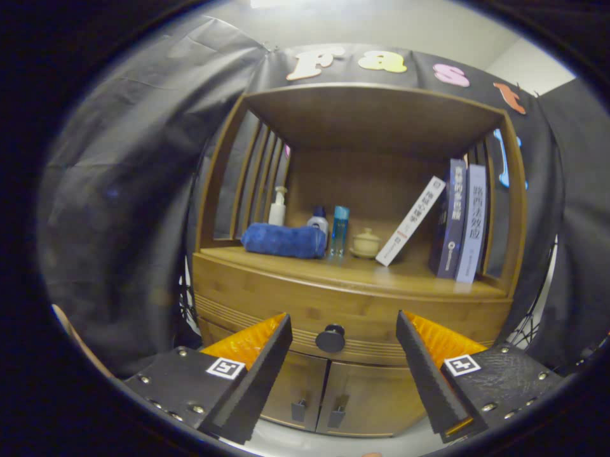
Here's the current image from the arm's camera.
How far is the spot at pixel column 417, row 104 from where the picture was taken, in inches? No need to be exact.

11 in.

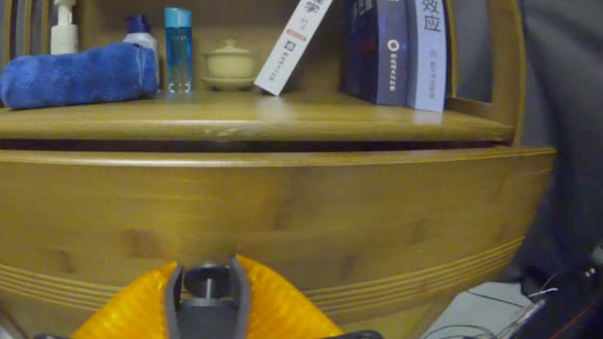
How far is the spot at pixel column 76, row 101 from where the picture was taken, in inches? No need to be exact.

9 in.

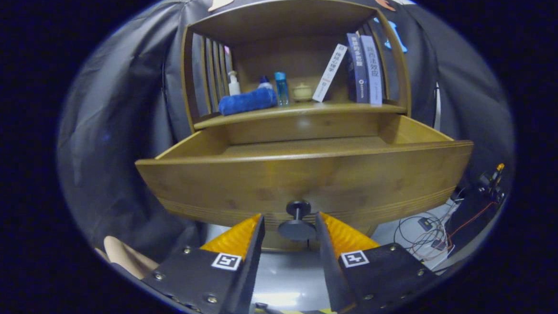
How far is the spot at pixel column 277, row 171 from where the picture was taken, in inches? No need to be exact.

6 in.

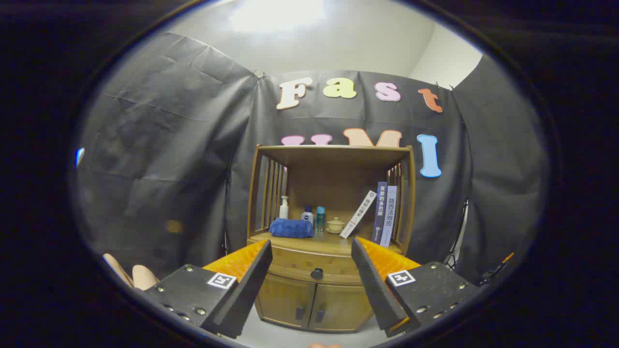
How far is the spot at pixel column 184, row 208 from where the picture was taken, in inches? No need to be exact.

22 in.

